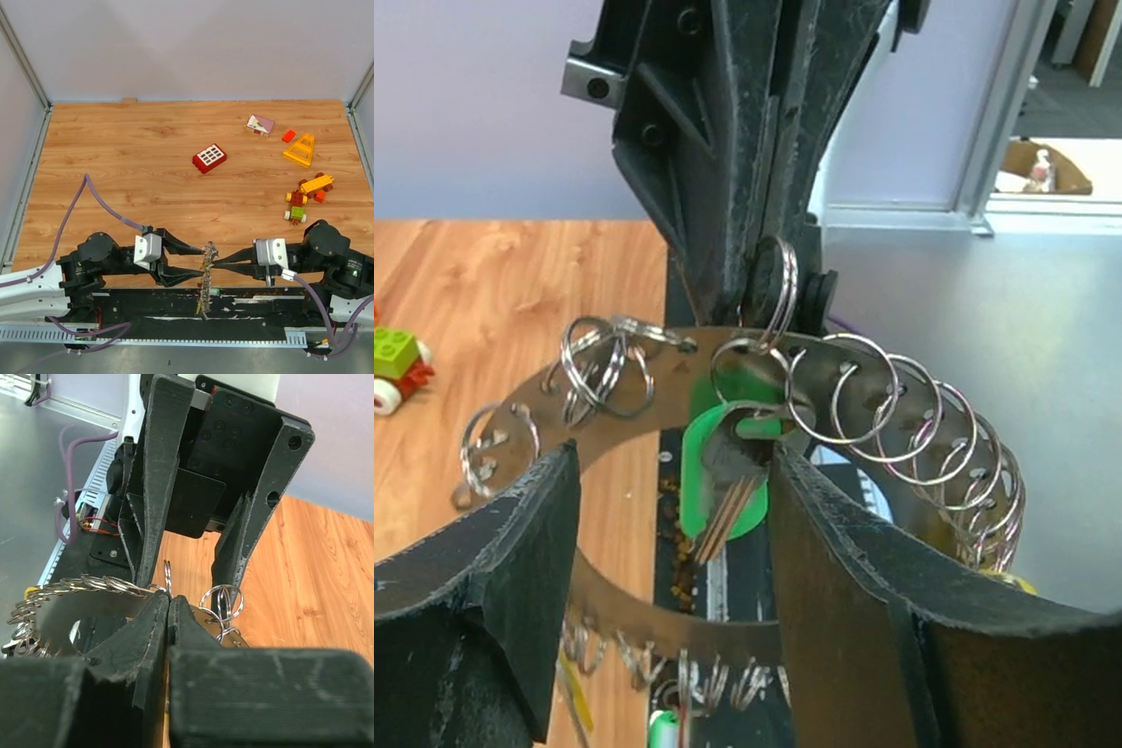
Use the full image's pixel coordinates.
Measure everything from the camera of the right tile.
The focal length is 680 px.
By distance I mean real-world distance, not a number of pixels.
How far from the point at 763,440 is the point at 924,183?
67.7 centimetres

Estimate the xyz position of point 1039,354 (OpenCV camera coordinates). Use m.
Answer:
(0.245, -0.016, 0.596)

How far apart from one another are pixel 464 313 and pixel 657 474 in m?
0.251

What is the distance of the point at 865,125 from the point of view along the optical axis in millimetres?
710

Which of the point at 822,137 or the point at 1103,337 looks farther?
the point at 1103,337

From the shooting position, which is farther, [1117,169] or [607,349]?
[1117,169]

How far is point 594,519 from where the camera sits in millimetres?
434

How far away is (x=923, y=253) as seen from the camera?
0.708 m

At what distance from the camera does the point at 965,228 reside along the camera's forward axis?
74.8 cm

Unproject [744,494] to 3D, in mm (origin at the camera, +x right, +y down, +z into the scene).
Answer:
(-1, 28, 155)

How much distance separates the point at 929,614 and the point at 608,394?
86 mm

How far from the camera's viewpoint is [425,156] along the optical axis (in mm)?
705

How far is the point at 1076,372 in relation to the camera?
1.904ft

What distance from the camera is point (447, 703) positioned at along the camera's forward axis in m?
0.059

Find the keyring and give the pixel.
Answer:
(668,389)

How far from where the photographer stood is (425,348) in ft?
1.776

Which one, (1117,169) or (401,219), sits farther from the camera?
(1117,169)

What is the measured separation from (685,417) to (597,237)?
0.586m
